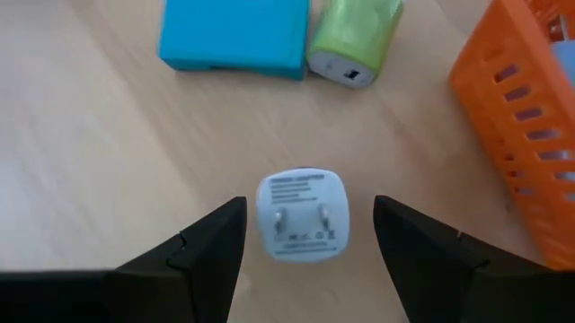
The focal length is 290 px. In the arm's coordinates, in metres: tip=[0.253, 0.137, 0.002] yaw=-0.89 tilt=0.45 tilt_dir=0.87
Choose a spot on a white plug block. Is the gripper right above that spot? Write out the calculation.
White plug block: at (302, 215)
Where the gripper would land: (314, 209)
Gap right in the image: about -0.004 m
Gap up in the image: about 0.000 m
Image right, in the arm's axes = (cos(yaw), sin(yaw)) = (cos(-0.89), sin(-0.89)) = (0.629, -0.777)
Image up, in the arm's axes = (-sin(yaw), cos(yaw)) = (0.777, 0.629)
Move = gap right * image right + gap up * image up = -0.004 * (0.629, -0.777) + 0.000 * (0.777, 0.629) = (-0.003, 0.003) m
Target = tip + move = (0.253, 0.137) + (-0.003, 0.003) = (0.250, 0.140) m
Distance to move = sqrt((-0.003)^2 + 0.003^2) = 0.004 m
Lined up (within 0.02 m)? 0.004 < 0.02, so yes
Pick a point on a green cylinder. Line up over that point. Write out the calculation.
Green cylinder: at (354, 40)
Where the gripper would land: (314, 209)
Gap right in the image: about 0.014 m
Gap up in the image: about 0.061 m
Image right, in the arm's axes = (cos(yaw), sin(yaw)) = (cos(-0.89), sin(-0.89)) = (0.629, -0.777)
Image up, in the arm's axes = (-sin(yaw), cos(yaw)) = (0.777, 0.629)
Move = gap right * image right + gap up * image up = 0.014 * (0.629, -0.777) + 0.061 * (0.777, 0.629) = (0.056, 0.027) m
Target = tip + move = (0.253, 0.137) + (0.056, 0.027) = (0.309, 0.164) m
Distance to move = sqrt(0.056^2 + 0.027^2) = 0.062 m
Already lined up (within 0.02 m)? 0.062 >= 0.02, so no
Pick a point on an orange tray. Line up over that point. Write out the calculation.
Orange tray: at (531, 117)
Where the gripper would land: (314, 209)
Gap right in the image: about 0.066 m
Gap up in the image: about 0.030 m
Image right, in the arm's axes = (cos(yaw), sin(yaw)) = (cos(-0.89), sin(-0.89)) = (0.629, -0.777)
Image up, in the arm's axes = (-sin(yaw), cos(yaw)) = (0.777, 0.629)
Move = gap right * image right + gap up * image up = 0.066 * (0.629, -0.777) + 0.030 * (0.777, 0.629) = (0.065, -0.032) m
Target = tip + move = (0.253, 0.137) + (0.065, -0.032) = (0.318, 0.105) m
Distance to move = sqrt(0.065^2 + (-0.032)^2) = 0.072 m
Already lined up (within 0.02 m)? 0.072 >= 0.02, so no
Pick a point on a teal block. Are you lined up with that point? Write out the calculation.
Teal block: at (235, 36)
Where the gripper would land: (314, 209)
Gap right in the image: about -0.033 m
Gap up in the image: about 0.070 m
Image right, in the arm's axes = (cos(yaw), sin(yaw)) = (cos(-0.89), sin(-0.89)) = (0.629, -0.777)
Image up, in the arm's axes = (-sin(yaw), cos(yaw)) = (0.777, 0.629)
Move = gap right * image right + gap up * image up = -0.033 * (0.629, -0.777) + 0.070 * (0.777, 0.629) = (0.034, 0.070) m
Target = tip + move = (0.253, 0.137) + (0.034, 0.070) = (0.287, 0.207) m
Distance to move = sqrt(0.034^2 + 0.070^2) = 0.078 m
Lined up (within 0.02 m)? 0.078 >= 0.02, so no
